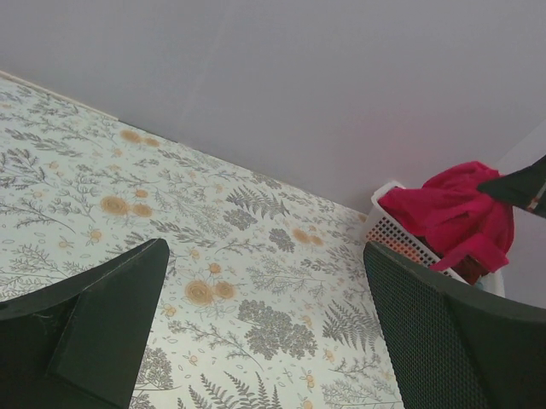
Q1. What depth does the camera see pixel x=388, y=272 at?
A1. 11.9 centimetres

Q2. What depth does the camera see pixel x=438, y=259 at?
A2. 68.3 centimetres

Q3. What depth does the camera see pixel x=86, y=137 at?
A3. 56.9 centimetres

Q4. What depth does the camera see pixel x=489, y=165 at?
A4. 93.9 centimetres

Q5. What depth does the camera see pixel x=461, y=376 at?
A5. 7.4 centimetres

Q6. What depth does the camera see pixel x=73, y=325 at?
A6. 8.0 centimetres

